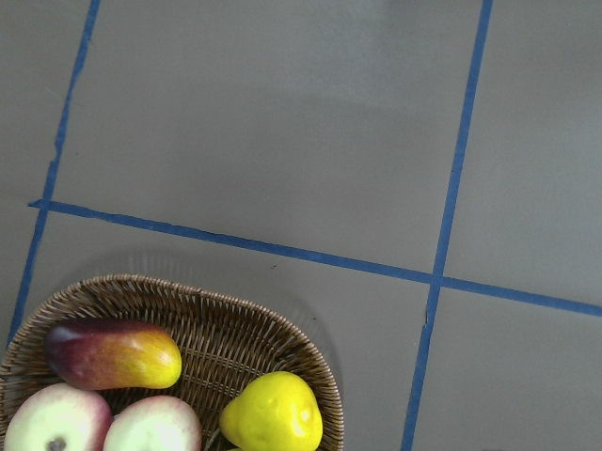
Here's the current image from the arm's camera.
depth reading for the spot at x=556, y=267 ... 0.42 m.
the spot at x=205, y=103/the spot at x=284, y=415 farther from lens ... The spot at x=205, y=103.
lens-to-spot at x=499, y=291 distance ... 0.42 m.
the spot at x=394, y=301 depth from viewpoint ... 0.42 m.
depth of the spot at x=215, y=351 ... 0.42 m.
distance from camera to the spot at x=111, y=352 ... 0.37 m.
